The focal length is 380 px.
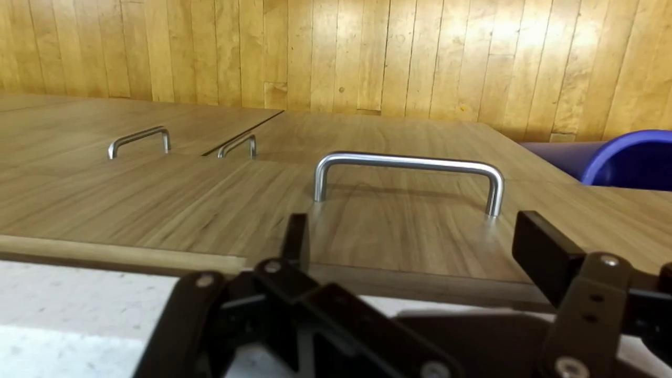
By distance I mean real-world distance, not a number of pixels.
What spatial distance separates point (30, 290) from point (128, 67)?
0.97 metres

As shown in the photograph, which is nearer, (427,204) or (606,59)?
(427,204)

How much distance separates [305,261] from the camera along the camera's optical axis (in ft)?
0.42

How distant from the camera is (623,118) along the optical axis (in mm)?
886

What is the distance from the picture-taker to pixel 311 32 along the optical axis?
892 mm

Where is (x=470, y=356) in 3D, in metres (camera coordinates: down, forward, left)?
(0.036, 0.080, -0.027)

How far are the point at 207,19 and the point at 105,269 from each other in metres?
0.88

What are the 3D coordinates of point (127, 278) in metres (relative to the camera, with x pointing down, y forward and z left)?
(0.038, 0.154, 0.085)

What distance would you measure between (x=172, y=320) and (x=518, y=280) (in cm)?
13.2

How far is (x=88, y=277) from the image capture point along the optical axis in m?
0.15

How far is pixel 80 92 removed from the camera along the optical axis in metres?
0.99

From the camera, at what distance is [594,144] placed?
496mm

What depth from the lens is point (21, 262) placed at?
6.35 inches

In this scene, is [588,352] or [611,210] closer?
[588,352]

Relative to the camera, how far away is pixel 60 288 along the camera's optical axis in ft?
0.47

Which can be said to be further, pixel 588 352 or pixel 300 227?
pixel 300 227

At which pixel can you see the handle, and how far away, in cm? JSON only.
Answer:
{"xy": [409, 161], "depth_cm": 22.5}

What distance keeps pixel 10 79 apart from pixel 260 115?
744 millimetres
